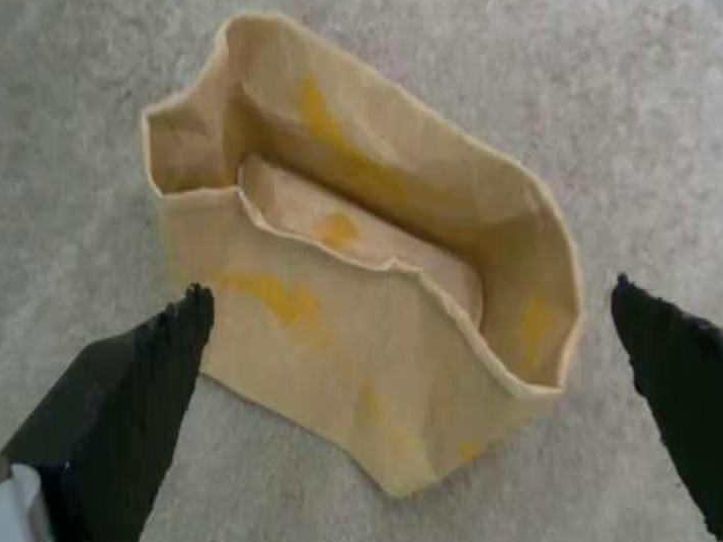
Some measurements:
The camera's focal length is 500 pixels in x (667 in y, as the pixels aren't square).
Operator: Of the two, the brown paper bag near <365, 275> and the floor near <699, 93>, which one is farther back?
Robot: Of the two, the brown paper bag near <365, 275> and the floor near <699, 93>, the farther is the floor.
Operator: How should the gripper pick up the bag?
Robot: Pinch one rim wall gently
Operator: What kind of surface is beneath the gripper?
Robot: It is a plain, mottled grey surface that looks like a floor or carpet.
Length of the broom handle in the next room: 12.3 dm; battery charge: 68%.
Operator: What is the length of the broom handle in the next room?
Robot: The broom handle in the next room is 12.3 dm long.
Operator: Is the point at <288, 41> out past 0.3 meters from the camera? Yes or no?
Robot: no
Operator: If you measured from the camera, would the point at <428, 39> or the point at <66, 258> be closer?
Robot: Between the point at <66, 258> and the point at <428, 39>, the nearer to the camera turns out to be the point at <66, 258>.
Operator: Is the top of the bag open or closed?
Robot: Open
